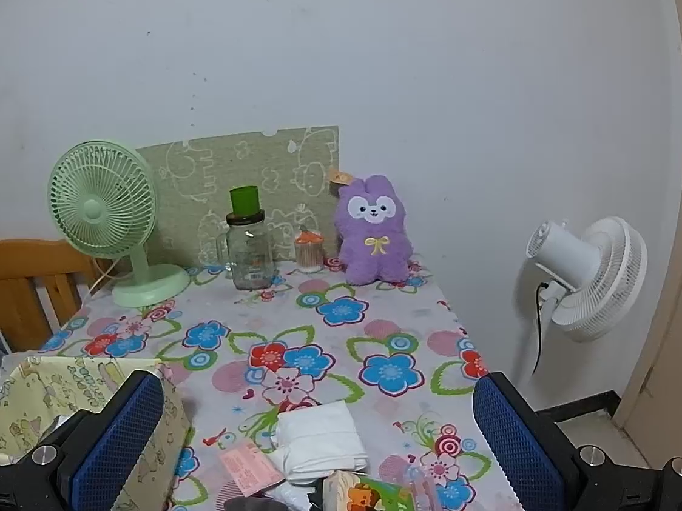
Input: If x were measured leftward from the right edge, which of the white fan and the image centre would have the higher x, the centre or the object?
Output: The centre.
Input: To keep the purple plush from colliding with the white fan, which sideways direction in the image should it not be moved, left or right?
Output: Right.
